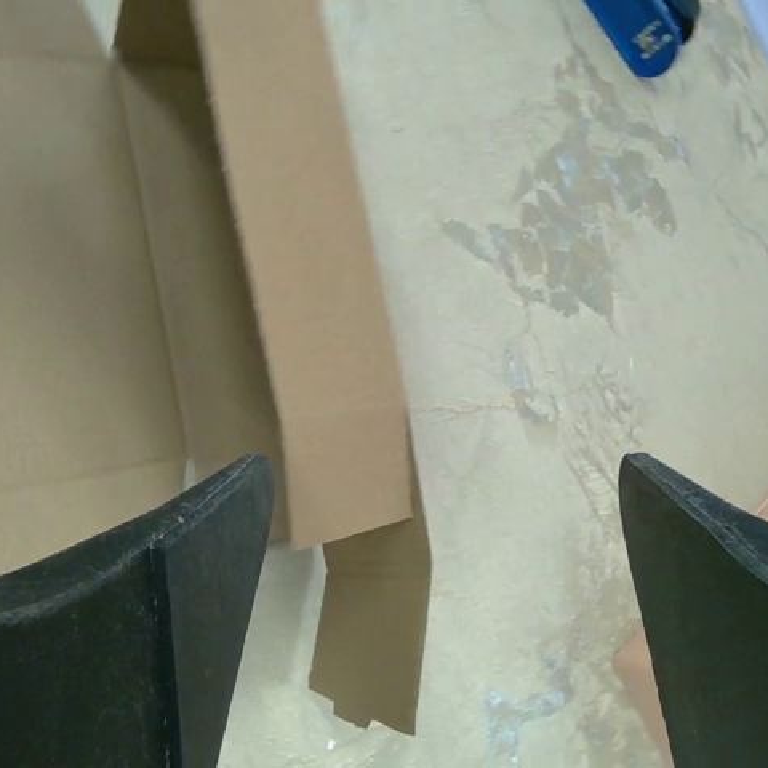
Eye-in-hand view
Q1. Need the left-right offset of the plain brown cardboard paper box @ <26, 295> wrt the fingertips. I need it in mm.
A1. left by 162 mm

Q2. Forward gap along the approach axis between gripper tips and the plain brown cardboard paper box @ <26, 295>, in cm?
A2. approximately 11.4 cm

